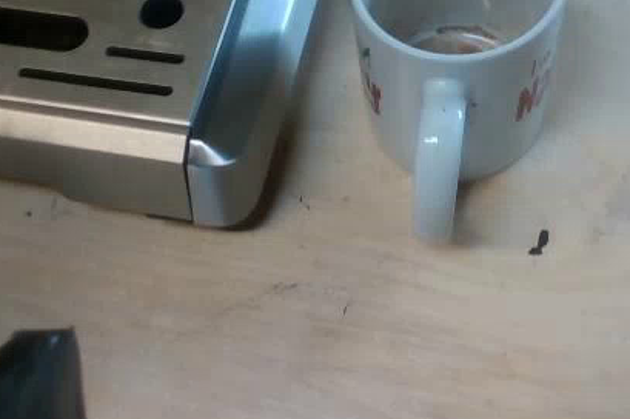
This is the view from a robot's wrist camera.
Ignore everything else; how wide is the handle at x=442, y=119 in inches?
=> 0.6 inches
